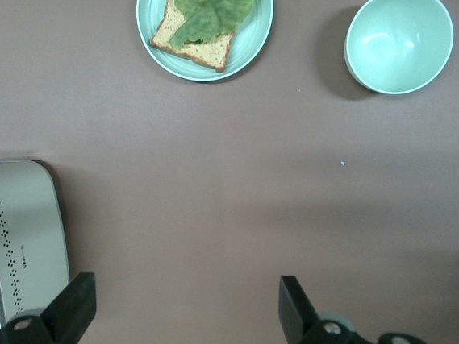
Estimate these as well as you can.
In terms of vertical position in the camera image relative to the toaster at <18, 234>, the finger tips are further down.
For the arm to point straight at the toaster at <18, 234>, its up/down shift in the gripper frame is 1.6 inches down.
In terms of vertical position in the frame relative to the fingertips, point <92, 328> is further down.
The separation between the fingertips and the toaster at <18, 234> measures 13.7 inches.
